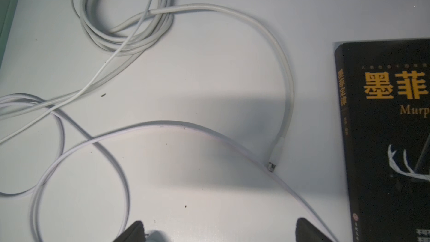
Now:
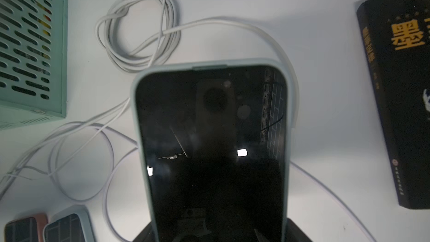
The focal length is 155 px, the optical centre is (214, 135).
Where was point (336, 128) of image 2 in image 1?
[302, 169]
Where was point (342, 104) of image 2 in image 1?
[310, 144]
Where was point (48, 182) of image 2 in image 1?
out of view
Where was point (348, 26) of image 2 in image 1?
[325, 65]
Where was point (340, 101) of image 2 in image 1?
[309, 141]
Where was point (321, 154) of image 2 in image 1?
[283, 196]
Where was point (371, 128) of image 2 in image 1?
[335, 175]
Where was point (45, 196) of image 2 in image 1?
out of view
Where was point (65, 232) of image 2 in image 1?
out of view
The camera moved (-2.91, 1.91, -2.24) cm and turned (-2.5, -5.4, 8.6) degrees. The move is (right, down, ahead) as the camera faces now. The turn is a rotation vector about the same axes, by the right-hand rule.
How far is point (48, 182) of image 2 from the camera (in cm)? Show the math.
In image 1: out of view, so can't triangulate
Estimated depth ≈ 25.1 cm
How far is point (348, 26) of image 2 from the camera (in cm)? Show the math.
In image 1: (325, 65)
Lens distortion: small, but non-square pixels can throw off triangulation
Estimated depth ≈ 18.7 cm
